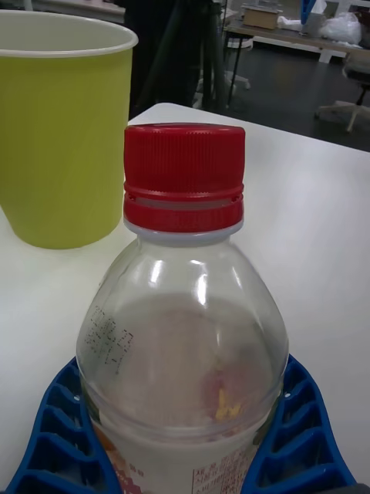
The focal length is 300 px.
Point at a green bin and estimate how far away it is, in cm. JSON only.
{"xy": [62, 139], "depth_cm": 29.4}
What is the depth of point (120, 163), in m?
0.378
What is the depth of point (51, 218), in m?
0.360
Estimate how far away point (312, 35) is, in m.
2.235
